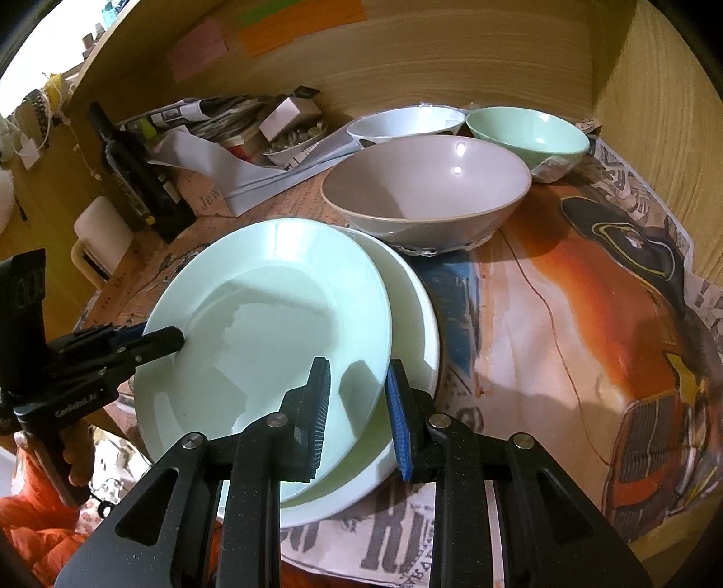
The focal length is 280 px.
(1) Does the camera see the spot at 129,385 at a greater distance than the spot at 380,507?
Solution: yep
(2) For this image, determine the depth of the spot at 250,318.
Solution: 18 cm
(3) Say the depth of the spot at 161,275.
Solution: 31 cm
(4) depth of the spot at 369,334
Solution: 13 cm
